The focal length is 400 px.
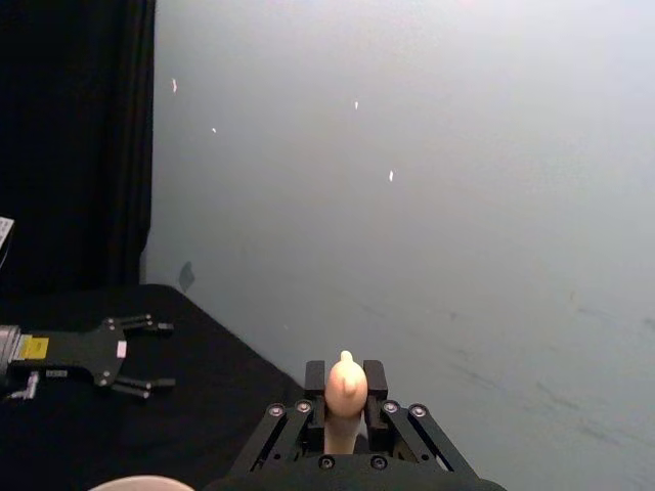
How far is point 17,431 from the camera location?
0.470 metres

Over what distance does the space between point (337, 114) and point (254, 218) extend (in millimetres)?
244

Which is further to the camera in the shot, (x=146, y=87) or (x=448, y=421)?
(x=146, y=87)

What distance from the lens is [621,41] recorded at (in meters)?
0.352

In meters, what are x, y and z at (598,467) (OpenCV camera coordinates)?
(0.260, 0.212, 0.380)

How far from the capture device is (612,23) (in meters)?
0.356

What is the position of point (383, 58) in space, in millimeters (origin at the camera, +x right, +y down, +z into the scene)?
(75, -243, 520)

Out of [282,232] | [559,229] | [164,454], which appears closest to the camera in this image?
[559,229]

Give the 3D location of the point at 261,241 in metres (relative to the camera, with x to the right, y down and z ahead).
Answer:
(-0.111, -0.007, 0.706)

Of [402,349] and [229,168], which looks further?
[229,168]

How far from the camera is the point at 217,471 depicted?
1.518 feet

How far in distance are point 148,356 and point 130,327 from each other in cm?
23.3

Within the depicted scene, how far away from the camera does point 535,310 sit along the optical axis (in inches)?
16.17

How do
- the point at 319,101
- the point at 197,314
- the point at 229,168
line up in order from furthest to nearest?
the point at 197,314
the point at 229,168
the point at 319,101

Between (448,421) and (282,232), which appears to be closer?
(448,421)

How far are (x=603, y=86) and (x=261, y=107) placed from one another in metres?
0.496

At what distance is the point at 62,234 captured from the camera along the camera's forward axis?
93.9 cm

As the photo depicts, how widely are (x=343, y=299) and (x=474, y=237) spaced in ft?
0.699

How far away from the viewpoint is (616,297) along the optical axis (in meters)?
0.364

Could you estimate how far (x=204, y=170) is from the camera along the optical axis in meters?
0.821

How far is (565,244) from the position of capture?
0.389 meters

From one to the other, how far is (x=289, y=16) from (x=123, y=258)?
2.278ft

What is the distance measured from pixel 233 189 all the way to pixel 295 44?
0.274 meters
